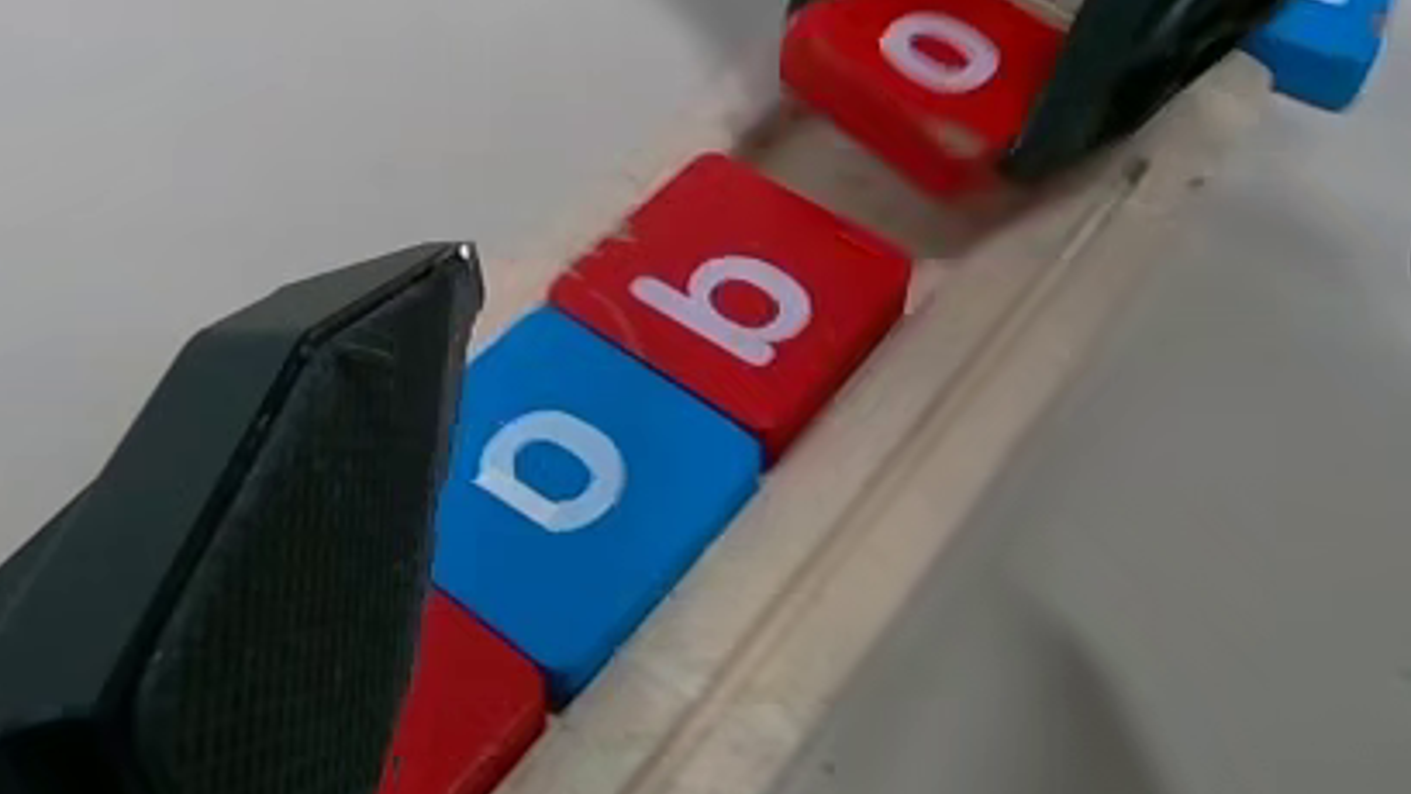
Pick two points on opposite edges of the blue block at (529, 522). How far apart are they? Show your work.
Physical size ≈ 3.1 cm
Edges: (459, 602), (658, 378)
Size in the image = √((658 - 459)² + (602 - 378)²) = 300 px
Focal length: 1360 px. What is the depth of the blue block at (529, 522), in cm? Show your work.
Depth = focal length × physical size / size in the image = 1360 × 3.1 / 300 = 14.1 cm
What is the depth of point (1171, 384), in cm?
16.1
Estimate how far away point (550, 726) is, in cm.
12.2
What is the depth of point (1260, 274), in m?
0.176
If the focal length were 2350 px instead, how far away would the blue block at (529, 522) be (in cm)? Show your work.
Depth = focal length × physical size / size in the image = 2350 × 3.1 / 300 = 24.3 cm
